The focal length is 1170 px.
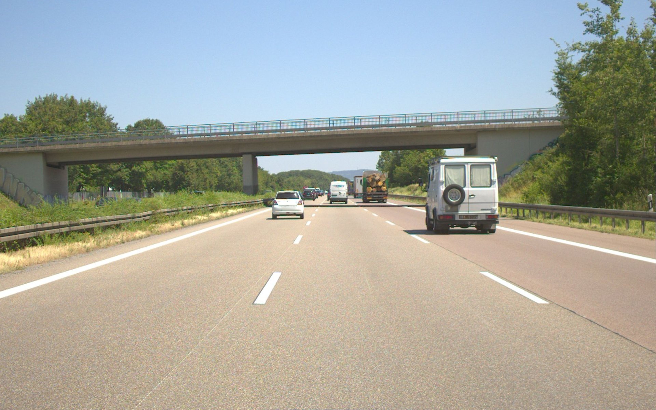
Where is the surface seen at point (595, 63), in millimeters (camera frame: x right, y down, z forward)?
(13038, -6593, 56526)

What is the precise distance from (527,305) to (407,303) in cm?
158

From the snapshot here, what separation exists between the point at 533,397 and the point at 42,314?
7778mm

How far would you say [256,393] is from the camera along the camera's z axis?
8.71 m

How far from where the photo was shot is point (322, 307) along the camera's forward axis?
15.2 m

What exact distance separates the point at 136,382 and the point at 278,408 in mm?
1591

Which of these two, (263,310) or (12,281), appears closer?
(263,310)

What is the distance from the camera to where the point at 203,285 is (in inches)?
738

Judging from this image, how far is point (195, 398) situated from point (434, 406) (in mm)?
1743

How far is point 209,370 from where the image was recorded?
9.88m

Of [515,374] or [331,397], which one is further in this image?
[515,374]

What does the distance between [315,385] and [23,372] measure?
2684 millimetres

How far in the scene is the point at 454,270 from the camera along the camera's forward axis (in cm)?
2210

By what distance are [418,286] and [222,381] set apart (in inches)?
363

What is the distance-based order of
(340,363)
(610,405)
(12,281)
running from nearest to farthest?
(610,405)
(340,363)
(12,281)

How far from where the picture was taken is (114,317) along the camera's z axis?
14.1 m

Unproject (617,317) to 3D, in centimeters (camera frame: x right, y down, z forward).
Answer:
(343, 136, 1380)

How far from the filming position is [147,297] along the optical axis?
1689 centimetres

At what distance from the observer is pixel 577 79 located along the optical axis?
62275 millimetres

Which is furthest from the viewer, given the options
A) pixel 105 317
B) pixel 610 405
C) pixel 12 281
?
pixel 12 281

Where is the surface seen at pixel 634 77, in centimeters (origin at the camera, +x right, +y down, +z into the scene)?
(1449, -574, 5490)

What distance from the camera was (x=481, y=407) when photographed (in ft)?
27.0

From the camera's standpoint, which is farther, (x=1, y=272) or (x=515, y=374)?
(x=1, y=272)
